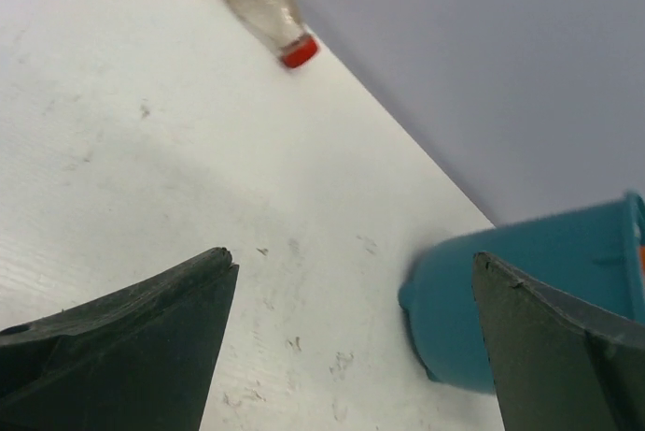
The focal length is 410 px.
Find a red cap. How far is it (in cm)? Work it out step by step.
Location: (301, 51)
Edge pixels: (286, 65), (314, 41)
Size in pixels = √((314 − 286)² + (65 − 41)²) = 37 px
Actual size ≈ 4.0 cm
Distance from the camera = focal length × actual size ÷ size in pixels = 410 × 4.0 ÷ 37 = 44.3 cm
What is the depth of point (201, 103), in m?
0.361
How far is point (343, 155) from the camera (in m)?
0.498
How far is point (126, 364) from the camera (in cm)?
8.3
